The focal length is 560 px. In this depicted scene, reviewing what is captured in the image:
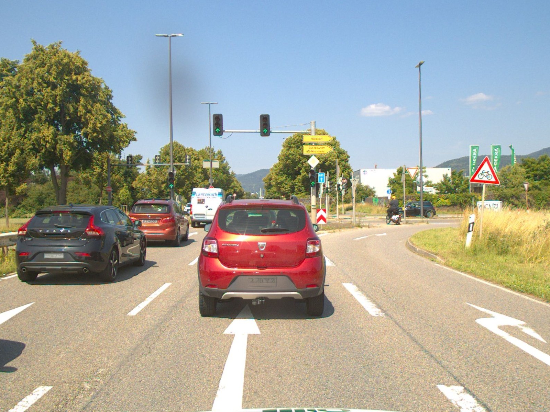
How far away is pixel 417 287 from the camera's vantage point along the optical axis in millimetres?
10132

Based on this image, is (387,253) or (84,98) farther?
(84,98)

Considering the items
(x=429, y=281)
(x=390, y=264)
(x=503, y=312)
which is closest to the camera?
(x=503, y=312)

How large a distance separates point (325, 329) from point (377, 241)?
15645 millimetres

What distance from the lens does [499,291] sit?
9.61m

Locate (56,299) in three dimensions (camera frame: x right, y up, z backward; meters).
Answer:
(-3.46, -1.41, -8.80)

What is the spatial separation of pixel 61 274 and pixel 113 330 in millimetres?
3965

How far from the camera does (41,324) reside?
6.93 metres

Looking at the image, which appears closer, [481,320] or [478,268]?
[481,320]

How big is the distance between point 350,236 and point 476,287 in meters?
15.2

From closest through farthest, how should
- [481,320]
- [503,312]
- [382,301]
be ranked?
[481,320]
[503,312]
[382,301]

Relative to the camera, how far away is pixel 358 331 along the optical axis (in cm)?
667

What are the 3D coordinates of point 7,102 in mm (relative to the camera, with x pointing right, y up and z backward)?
(-24798, 9170, -51429)

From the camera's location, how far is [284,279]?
7.15 m

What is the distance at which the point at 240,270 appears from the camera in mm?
7034

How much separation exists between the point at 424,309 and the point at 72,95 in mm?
53275

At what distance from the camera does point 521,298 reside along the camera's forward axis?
884 centimetres

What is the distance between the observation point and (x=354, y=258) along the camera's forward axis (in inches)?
600

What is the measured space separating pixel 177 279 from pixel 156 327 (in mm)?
4015

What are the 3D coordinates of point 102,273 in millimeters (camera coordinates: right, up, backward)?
(-3156, -1183, -10209)

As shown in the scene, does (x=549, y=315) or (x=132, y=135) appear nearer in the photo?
(x=549, y=315)

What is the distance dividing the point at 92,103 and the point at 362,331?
176ft

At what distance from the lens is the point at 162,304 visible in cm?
833
